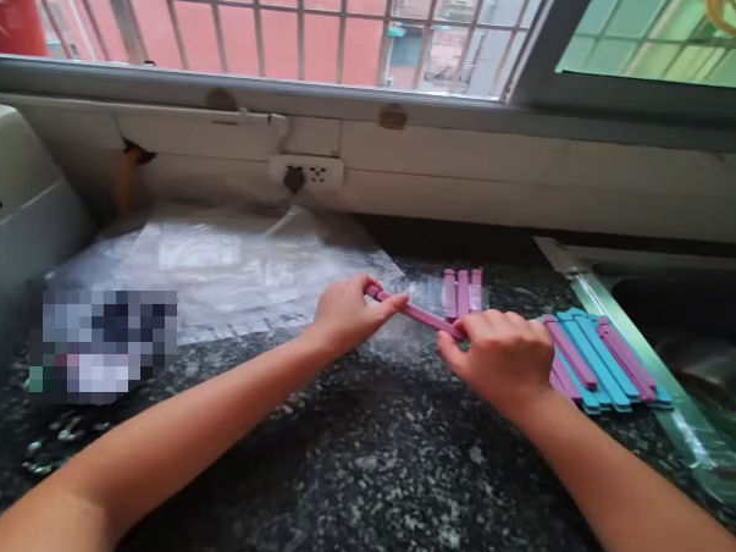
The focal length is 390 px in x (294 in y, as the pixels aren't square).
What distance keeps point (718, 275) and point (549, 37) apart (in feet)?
1.786

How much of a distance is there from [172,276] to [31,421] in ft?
0.759

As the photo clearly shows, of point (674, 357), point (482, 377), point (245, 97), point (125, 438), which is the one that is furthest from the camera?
point (674, 357)

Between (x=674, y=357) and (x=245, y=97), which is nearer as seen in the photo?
(x=245, y=97)

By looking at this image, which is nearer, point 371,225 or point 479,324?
point 479,324

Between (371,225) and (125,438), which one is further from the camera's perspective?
(371,225)

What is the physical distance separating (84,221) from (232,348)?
14.21 inches

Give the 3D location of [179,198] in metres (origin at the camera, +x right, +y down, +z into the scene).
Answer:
(-0.310, -0.169, 0.616)

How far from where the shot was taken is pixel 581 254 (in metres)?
0.656

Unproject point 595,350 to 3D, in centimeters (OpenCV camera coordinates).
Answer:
(25.7, 11.1, 44.9)

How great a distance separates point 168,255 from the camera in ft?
1.623

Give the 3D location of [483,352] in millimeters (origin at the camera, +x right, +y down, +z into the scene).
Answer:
(96, 85, 327)

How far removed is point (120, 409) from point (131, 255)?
0.882ft

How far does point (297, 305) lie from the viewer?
1.574ft

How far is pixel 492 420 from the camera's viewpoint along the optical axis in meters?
0.382

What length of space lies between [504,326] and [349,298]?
5.63 inches

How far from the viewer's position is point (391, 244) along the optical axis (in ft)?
2.028

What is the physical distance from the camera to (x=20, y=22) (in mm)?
841

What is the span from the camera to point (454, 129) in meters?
0.564

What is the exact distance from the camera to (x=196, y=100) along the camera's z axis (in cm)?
51.7

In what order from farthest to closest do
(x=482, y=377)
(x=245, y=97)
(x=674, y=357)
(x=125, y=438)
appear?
(x=674, y=357) > (x=245, y=97) > (x=482, y=377) > (x=125, y=438)

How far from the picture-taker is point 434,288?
528 mm

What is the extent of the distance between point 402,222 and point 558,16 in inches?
15.94
